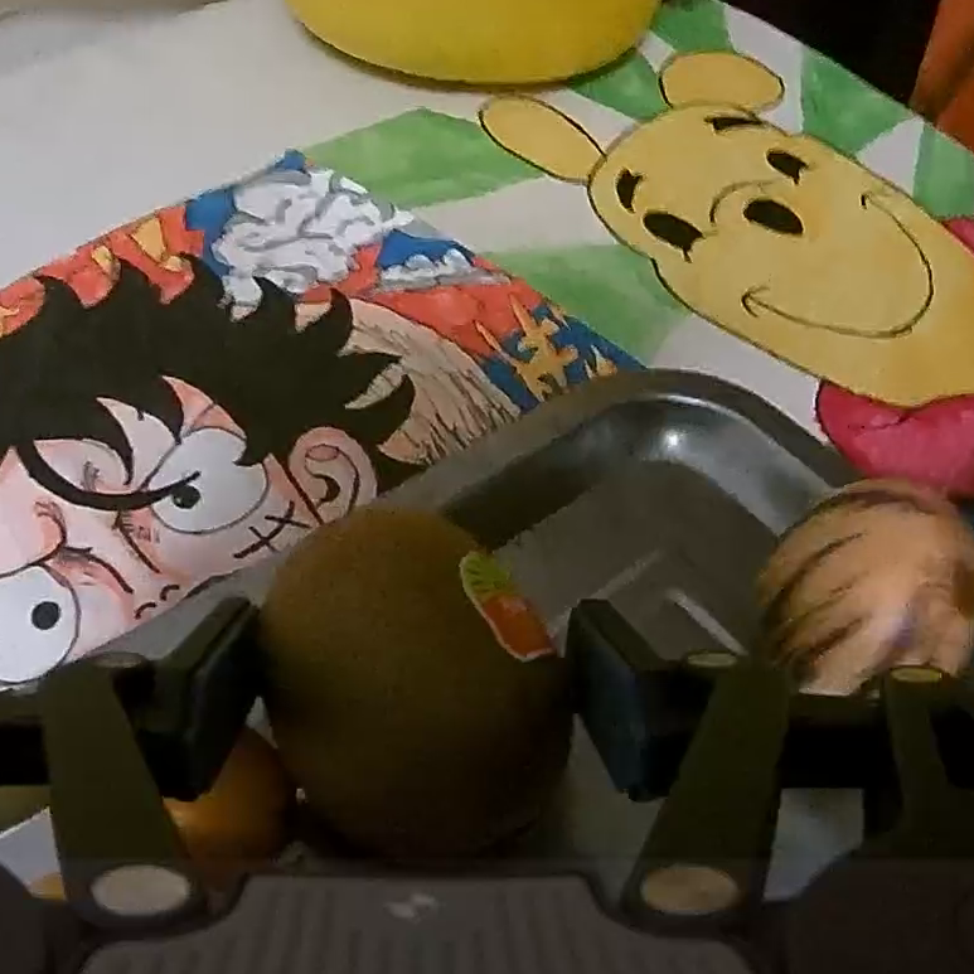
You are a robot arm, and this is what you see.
In this photo, the way the brown kiwi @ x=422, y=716 must go, left or right, to reach the metal tray @ x=647, y=494 is right.
versus the metal tray @ x=647, y=494, the brown kiwi in camera depth: closer
The answer for where the metal tray @ x=647, y=494 is vertically in the image relative to the brown kiwi is up.
